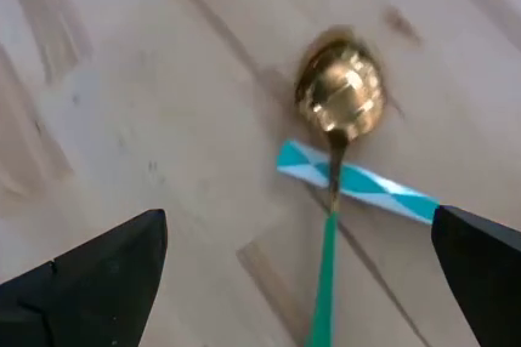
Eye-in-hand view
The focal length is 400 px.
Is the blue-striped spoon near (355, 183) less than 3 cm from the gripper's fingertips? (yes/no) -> No.
